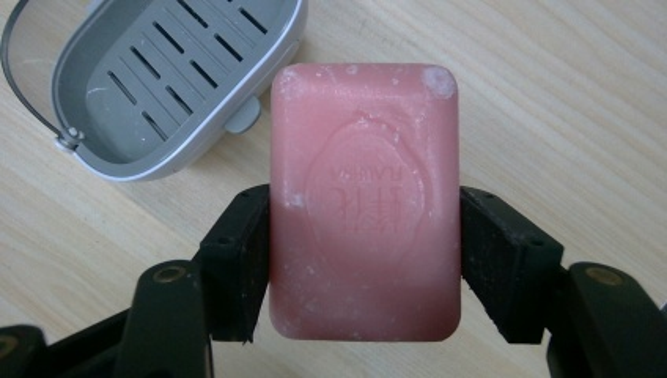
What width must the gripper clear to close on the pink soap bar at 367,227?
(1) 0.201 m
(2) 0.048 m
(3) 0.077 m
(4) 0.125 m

2

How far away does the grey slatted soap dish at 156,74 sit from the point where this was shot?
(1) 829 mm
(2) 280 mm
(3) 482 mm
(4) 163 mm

4

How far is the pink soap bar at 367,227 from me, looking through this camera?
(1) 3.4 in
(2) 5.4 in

1

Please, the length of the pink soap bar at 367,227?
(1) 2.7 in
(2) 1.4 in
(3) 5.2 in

1

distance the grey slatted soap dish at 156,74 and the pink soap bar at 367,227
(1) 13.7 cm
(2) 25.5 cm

1

